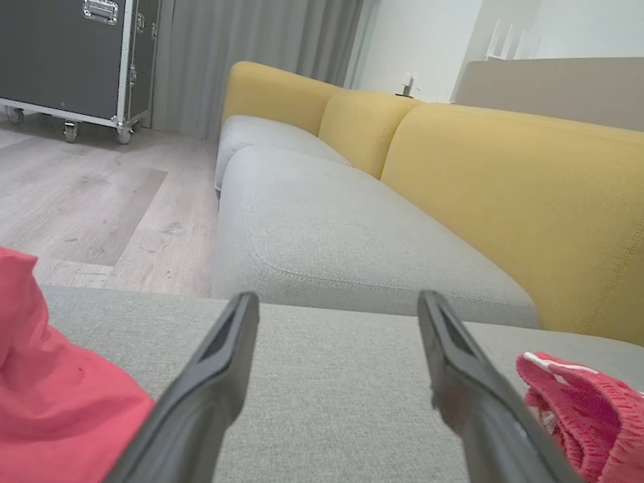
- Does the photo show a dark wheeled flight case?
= yes
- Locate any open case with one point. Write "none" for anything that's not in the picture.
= none
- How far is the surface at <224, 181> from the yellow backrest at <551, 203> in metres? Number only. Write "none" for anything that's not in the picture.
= 0.95
